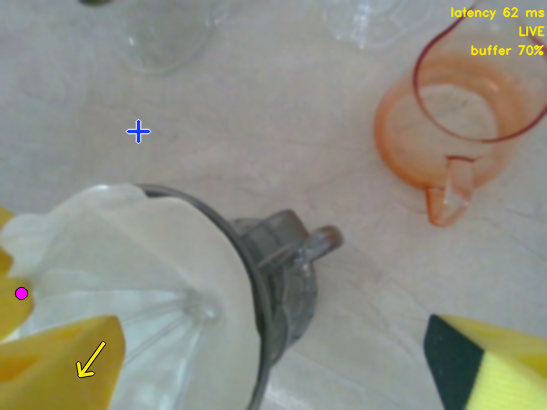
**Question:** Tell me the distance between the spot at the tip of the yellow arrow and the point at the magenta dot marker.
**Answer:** 0.067 metres

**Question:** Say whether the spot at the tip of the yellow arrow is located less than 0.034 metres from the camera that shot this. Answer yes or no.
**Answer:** no

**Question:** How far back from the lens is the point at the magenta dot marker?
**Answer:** 0.120 metres

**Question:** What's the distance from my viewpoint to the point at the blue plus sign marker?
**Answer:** 0.330 metres

